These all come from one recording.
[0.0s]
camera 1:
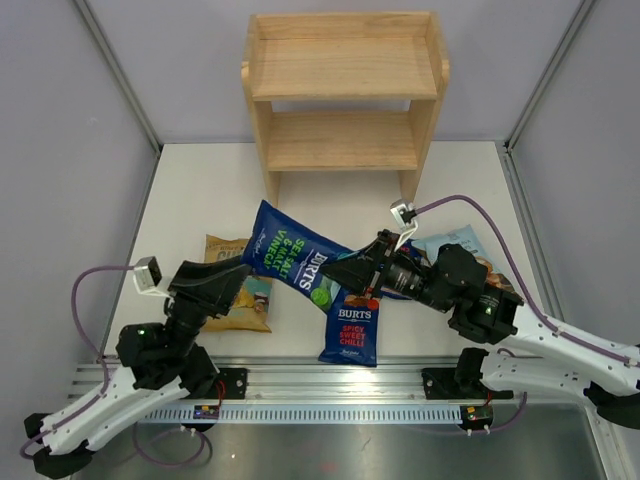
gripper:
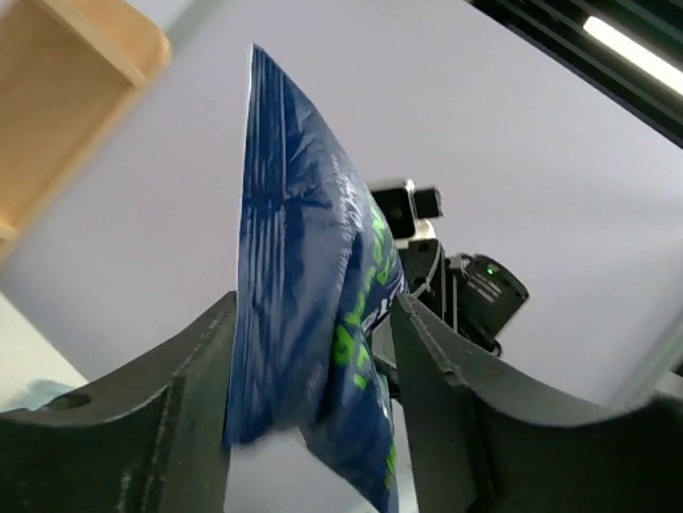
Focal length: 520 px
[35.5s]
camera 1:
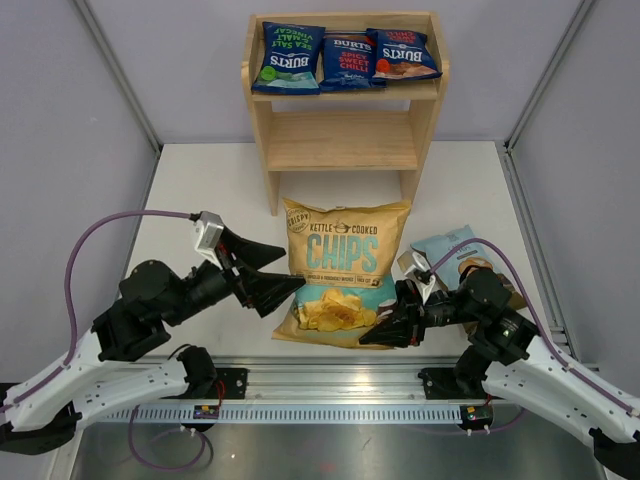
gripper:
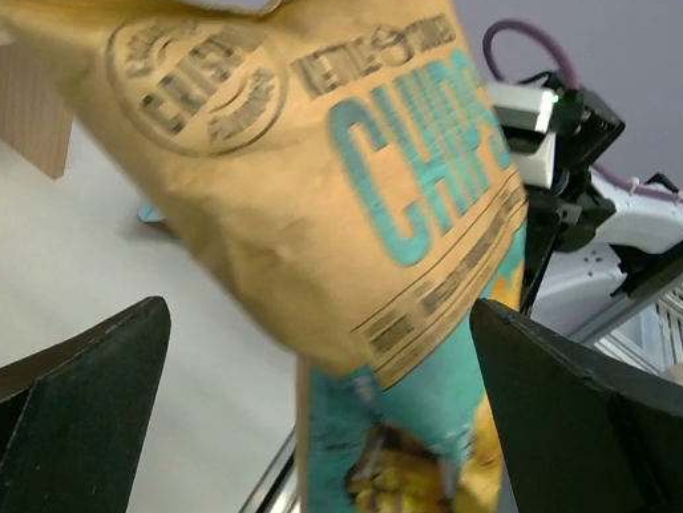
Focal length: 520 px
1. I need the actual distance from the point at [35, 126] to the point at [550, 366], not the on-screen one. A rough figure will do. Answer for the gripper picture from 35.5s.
About 64 cm
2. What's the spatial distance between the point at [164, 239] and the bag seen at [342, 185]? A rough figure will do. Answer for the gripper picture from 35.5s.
About 53 cm
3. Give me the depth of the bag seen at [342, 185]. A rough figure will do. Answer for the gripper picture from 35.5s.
About 15 cm
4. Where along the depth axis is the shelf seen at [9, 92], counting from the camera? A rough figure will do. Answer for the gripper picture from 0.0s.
About 56 cm
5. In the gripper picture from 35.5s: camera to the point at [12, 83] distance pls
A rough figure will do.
About 55 cm
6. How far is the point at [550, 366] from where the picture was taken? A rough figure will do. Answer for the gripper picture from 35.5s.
About 10 cm
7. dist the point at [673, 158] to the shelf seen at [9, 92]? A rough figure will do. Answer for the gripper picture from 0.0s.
About 99 cm
